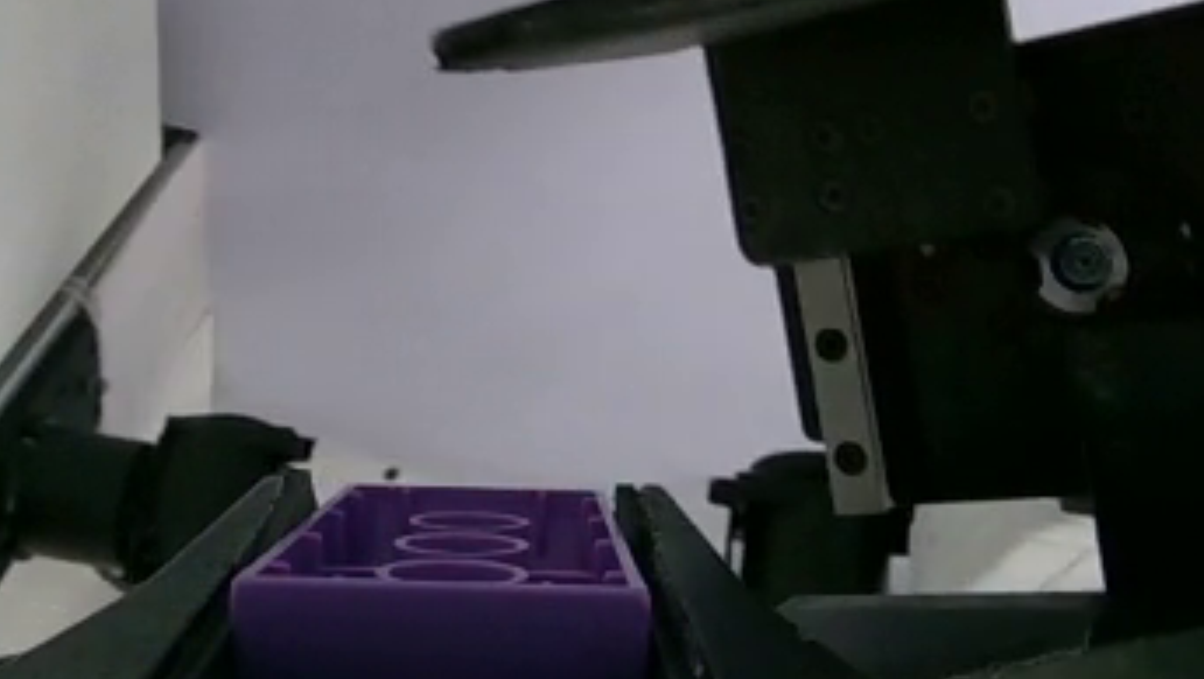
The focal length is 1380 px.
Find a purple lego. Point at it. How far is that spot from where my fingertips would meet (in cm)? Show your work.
Where the fingertips would meet: at (462, 501), depth ≈ 14.9 cm
Purple lego: at (442, 617), depth ≈ 10.1 cm
Forward = object depth - fingertip depth = 10.1 - 14.9 = -4.8 cm
Right of the fingertips ≈ 0.0 cm
Down from the fingertips ≈ 0.3 cm
Straight-line distance = √(forward² + right² + down²) = √((-4.8)² + 0.0² + 0.3²) = 4.8 cm
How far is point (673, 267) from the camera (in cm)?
87.5
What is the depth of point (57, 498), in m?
0.627
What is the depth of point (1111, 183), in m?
0.208
